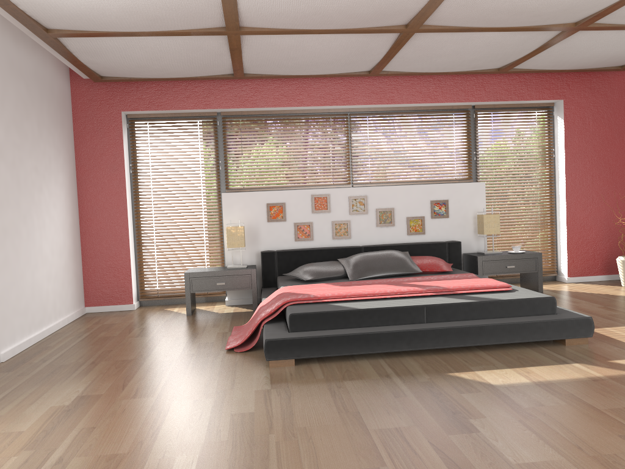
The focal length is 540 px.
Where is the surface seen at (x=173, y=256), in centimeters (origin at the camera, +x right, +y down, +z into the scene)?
(-154, 25, 599)

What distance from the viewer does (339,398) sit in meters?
2.81

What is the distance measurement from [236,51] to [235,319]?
238 centimetres

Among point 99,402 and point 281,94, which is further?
point 281,94

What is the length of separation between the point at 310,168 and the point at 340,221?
28.6 inches

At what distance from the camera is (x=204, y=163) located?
5969 millimetres

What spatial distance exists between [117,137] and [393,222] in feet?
10.1

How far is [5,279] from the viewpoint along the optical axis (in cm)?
398

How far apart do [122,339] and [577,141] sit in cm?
529

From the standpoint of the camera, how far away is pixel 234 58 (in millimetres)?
4832

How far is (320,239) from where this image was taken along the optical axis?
19.2 feet

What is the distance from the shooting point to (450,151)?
20.5 ft

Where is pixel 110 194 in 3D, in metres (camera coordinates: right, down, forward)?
(-2.13, -0.42, 5.71)

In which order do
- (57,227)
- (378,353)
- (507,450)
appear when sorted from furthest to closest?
1. (57,227)
2. (378,353)
3. (507,450)

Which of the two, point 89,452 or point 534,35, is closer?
point 89,452

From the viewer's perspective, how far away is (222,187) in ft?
19.8

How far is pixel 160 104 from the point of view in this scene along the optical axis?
572cm

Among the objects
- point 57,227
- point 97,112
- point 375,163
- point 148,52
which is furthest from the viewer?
point 375,163

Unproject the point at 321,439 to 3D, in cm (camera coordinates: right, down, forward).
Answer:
(4, 88, 231)

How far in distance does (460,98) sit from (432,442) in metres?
4.64

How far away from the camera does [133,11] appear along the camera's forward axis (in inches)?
138

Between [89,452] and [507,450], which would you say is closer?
[507,450]

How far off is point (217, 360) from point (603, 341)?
2624mm
